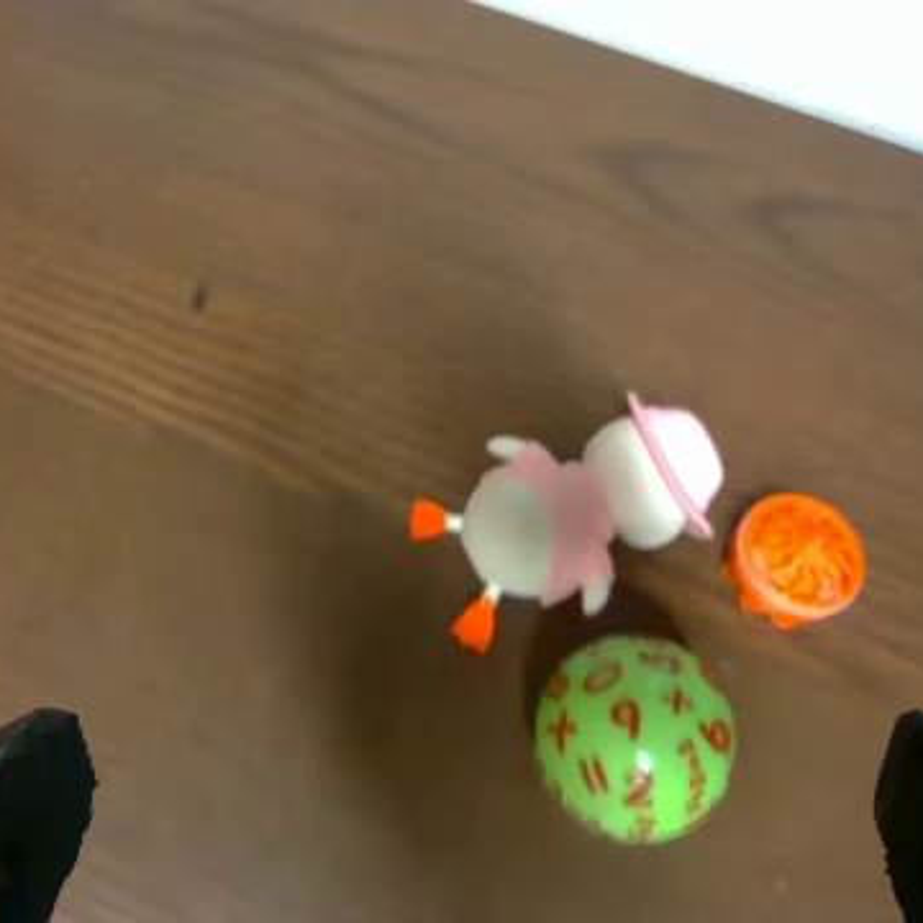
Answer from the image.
Query: To widen the gap between the ball and the orange spoked round toy, which way in the picture should the ball be slid, right or left?
Result: Left.
Query: To start with the rightmost of the two items in the image, which should the arm pick up, the ball or the orange spoked round toy?
Result: The orange spoked round toy.
Query: Which of the ball or the orange spoked round toy has the larger y coordinate if y increases downward in the image?
Result: The ball.
Query: In top-left-origin pixel coordinates, would checking whether the y of the ball exceeds the y of the orange spoked round toy return true?
Result: Yes.
